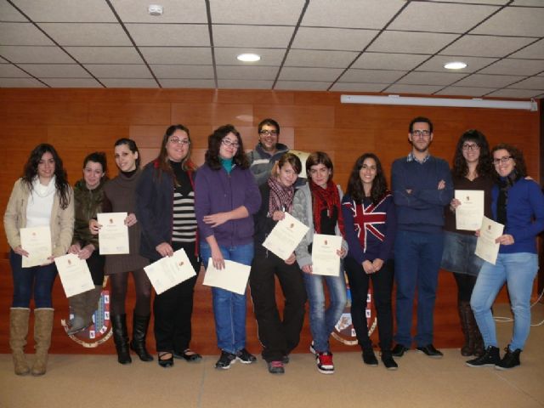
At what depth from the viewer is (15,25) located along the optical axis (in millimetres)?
3912

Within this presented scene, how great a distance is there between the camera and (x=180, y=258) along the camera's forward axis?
3.01m

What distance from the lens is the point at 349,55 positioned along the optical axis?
480 centimetres

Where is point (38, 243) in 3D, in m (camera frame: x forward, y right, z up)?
(3.04, -1.65, -0.28)

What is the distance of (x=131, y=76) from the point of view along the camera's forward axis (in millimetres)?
5602

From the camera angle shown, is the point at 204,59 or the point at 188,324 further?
the point at 204,59

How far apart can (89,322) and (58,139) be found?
12.7 feet

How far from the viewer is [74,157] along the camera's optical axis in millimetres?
6336

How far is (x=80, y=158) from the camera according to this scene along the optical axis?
633 centimetres

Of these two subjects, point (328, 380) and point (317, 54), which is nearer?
point (328, 380)

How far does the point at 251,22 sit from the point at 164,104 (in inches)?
112

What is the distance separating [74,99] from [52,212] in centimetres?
374

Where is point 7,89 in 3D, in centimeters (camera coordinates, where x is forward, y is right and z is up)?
(621, -383, 165)

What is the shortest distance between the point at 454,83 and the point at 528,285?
3.66m

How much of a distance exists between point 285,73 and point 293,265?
10.5 ft

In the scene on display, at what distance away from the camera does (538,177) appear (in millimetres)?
6883

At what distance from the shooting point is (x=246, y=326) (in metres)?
3.46

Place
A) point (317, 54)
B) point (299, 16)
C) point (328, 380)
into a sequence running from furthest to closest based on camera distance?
point (317, 54) → point (299, 16) → point (328, 380)

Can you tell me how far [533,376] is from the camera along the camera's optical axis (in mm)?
3074

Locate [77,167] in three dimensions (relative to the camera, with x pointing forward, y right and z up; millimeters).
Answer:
(6355, -2870, 546)

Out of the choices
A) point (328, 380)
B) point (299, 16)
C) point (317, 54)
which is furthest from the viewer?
point (317, 54)

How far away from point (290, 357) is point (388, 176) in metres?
3.95

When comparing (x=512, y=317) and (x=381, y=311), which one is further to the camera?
(x=512, y=317)
